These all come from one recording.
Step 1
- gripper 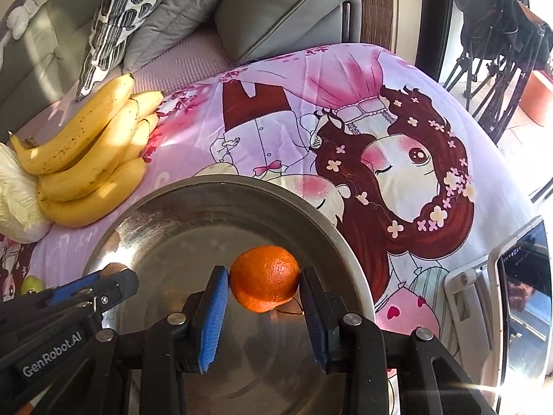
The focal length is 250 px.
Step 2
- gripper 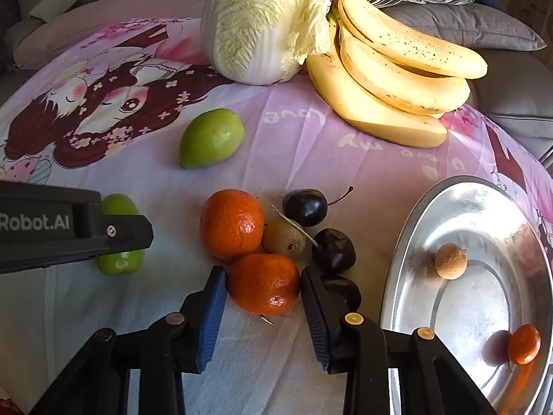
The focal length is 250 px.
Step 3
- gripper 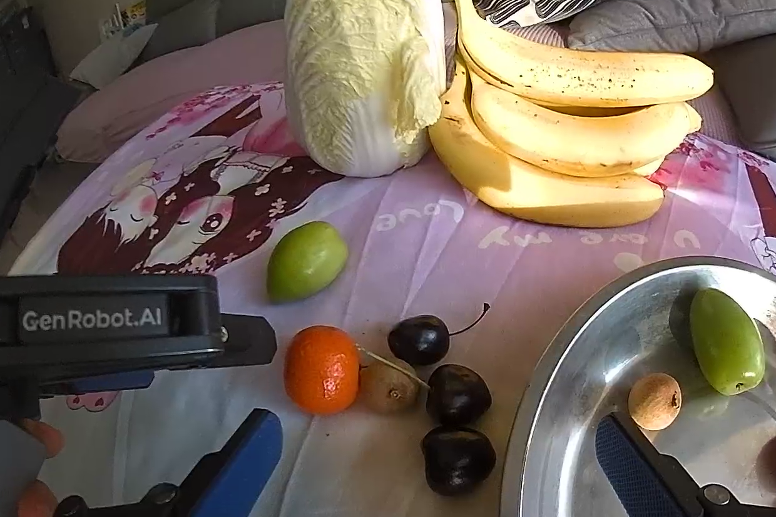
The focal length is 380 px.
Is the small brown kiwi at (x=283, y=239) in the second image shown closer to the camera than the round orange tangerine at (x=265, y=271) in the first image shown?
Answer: No.
